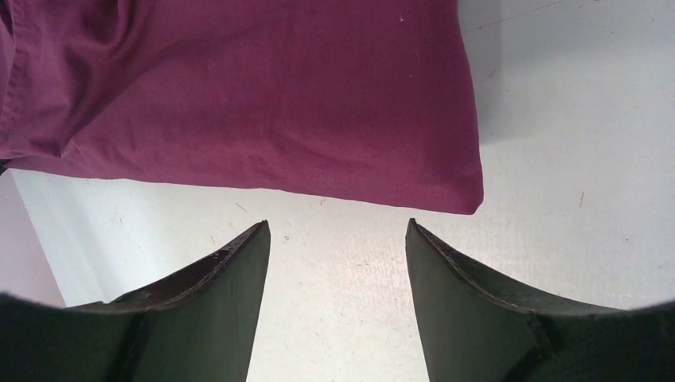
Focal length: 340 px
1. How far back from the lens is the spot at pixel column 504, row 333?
62 millimeters
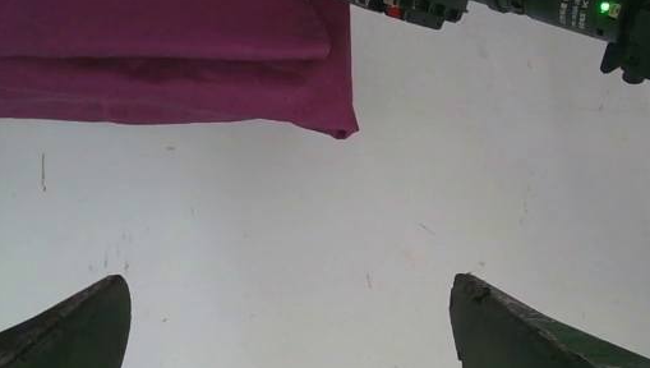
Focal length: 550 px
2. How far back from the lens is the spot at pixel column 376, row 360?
402 millimeters
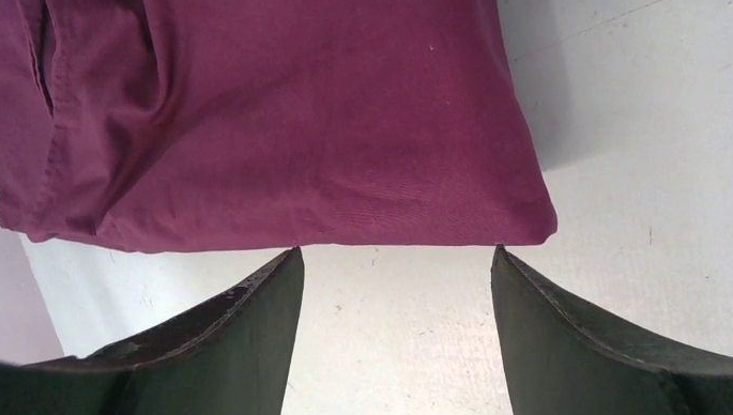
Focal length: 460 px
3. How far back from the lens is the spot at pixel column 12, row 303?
735 millimeters
